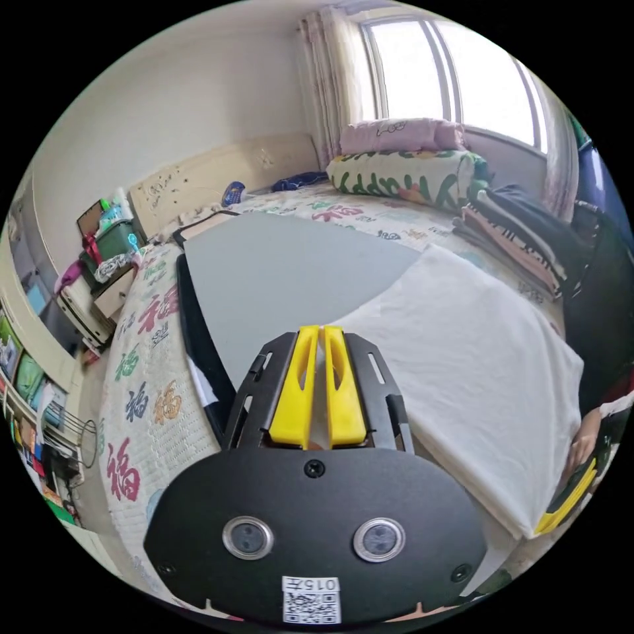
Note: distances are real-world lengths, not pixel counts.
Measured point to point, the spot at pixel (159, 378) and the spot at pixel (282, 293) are 32.8 cm apart.
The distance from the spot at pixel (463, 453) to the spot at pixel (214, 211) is 208.5 cm.
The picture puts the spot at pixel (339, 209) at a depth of 77.5 cm.
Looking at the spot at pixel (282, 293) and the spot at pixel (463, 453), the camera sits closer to the spot at pixel (463, 453).
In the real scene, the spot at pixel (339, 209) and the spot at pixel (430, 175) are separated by 55.8 cm, point to point.
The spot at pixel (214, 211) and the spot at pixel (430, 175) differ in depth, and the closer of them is the spot at pixel (430, 175).
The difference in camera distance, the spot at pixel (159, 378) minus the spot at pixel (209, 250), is -40.2 cm.
